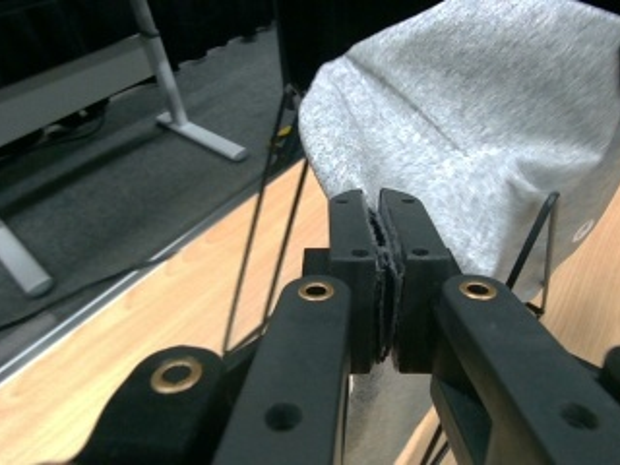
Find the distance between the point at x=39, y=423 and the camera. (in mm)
296 millimeters.

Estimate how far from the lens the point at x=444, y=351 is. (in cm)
Estimated at 7.7 centimeters.

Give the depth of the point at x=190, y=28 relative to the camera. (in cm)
The point at x=190, y=28 sits about 220.3 centimeters away.

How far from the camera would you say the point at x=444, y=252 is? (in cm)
8.4 centimeters or so.

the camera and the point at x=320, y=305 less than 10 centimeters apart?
yep

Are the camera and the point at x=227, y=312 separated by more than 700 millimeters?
nope

